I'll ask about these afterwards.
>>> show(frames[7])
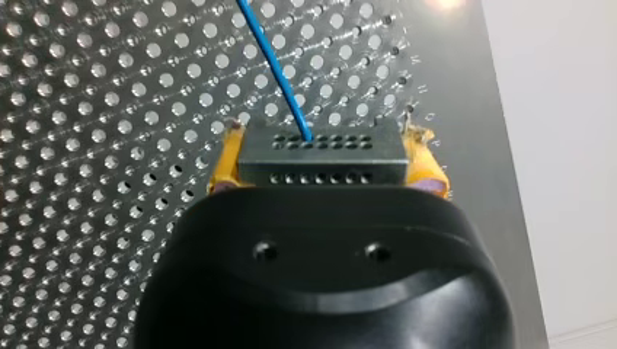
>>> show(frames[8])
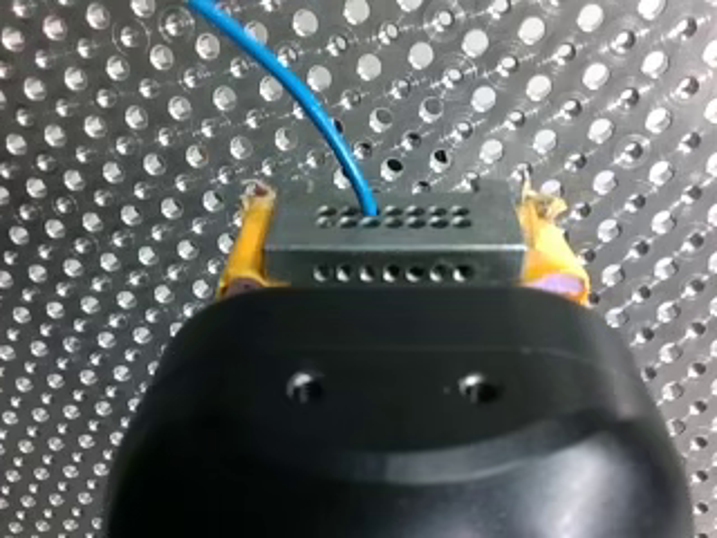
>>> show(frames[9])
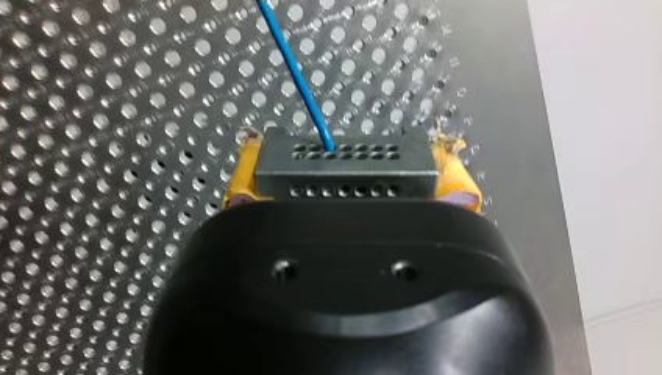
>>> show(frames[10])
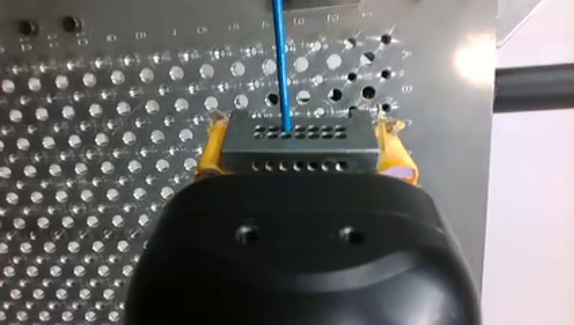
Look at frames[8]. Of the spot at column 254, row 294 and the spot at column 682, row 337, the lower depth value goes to the spot at column 254, row 294.
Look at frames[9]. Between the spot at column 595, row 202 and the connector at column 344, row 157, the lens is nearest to the connector at column 344, row 157.
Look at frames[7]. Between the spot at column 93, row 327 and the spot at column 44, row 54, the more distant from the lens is the spot at column 93, row 327.
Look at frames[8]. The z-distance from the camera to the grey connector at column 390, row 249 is 11.5 cm.
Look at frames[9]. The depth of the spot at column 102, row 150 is 30.8 cm.
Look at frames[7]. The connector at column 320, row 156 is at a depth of 11.7 cm.
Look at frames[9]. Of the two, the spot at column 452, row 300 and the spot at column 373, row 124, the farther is the spot at column 373, row 124.
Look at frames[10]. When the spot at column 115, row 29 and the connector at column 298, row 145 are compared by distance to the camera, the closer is the connector at column 298, row 145.
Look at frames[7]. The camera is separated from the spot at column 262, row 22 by 28.5 cm.
